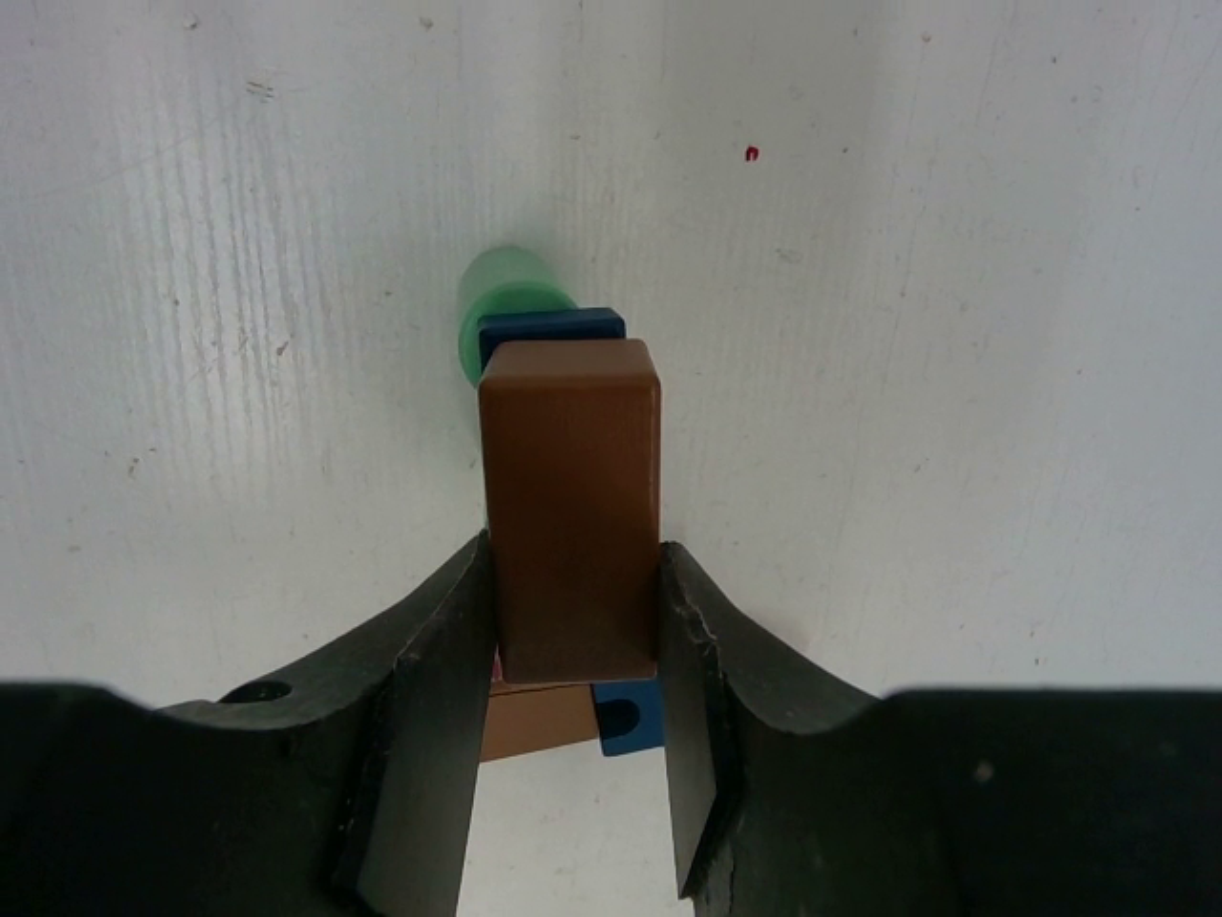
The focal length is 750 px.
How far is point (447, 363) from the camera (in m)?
0.222
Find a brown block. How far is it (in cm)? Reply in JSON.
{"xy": [569, 409], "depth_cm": 11.9}
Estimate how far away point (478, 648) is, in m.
0.117
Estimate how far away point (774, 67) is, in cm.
20.6
